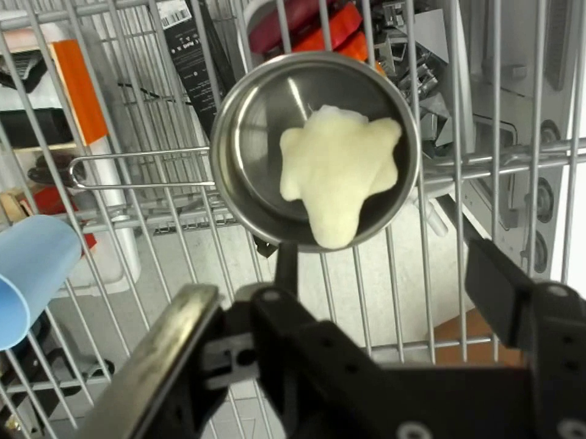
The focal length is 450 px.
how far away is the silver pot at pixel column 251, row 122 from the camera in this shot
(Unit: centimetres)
22.5
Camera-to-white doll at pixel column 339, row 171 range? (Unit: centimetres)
21.3
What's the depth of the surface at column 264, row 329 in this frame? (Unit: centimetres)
10.9
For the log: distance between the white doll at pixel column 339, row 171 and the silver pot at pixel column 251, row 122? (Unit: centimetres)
5.1
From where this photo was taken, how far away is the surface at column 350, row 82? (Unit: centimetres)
21.2
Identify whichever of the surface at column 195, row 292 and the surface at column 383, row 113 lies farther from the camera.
surface at column 383, row 113
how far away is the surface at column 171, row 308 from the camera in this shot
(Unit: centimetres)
11.4
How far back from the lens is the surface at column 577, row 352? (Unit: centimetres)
8.9
